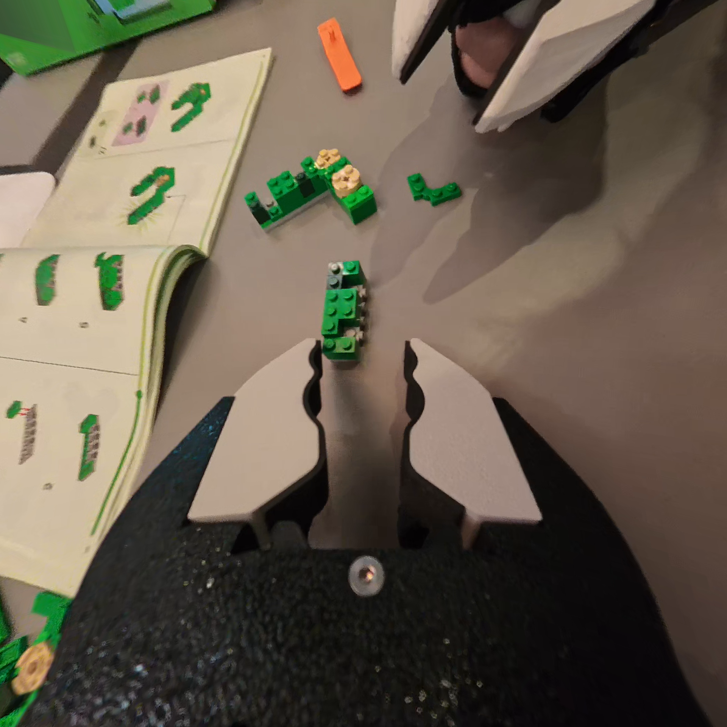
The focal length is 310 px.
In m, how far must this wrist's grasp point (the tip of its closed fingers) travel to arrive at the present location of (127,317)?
0.135

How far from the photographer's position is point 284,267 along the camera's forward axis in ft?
0.599

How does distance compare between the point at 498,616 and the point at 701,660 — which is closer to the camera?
the point at 498,616

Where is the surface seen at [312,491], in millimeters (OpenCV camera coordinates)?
(-12, 30, 71)

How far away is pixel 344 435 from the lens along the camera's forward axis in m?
0.143

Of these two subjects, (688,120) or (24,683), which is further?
(688,120)

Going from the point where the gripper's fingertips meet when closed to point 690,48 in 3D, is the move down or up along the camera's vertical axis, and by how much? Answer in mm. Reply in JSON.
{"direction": "up", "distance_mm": 163}

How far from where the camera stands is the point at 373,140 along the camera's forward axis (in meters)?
0.199

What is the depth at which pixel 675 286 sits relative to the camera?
5.17 inches

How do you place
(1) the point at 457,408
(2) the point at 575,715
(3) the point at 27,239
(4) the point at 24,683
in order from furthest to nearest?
(3) the point at 27,239, (4) the point at 24,683, (1) the point at 457,408, (2) the point at 575,715

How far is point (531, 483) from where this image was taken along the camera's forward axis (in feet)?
0.225

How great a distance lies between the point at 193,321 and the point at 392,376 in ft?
0.416

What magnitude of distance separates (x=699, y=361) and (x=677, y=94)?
149 millimetres

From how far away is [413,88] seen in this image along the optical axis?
20.6 cm

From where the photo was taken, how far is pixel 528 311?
0.467 ft

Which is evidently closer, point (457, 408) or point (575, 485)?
point (575, 485)

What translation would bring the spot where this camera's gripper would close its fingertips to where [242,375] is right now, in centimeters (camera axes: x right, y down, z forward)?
(-6.5, 1.5, 2.1)

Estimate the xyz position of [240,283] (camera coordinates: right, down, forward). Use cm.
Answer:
(-7.5, -4.9, 18.6)

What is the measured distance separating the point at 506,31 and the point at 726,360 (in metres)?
0.168

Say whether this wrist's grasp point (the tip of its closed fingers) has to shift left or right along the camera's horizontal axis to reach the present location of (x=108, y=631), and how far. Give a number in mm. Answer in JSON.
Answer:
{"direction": "left", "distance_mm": 39}

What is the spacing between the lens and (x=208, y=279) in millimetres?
193

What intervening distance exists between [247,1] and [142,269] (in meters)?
0.321

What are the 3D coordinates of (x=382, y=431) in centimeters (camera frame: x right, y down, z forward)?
(0.9, 3.1, 14.0)

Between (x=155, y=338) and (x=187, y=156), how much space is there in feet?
0.526

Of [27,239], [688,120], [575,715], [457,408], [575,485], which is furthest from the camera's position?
[27,239]

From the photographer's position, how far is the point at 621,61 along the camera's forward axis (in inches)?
5.00

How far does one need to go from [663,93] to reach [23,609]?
0.420 meters
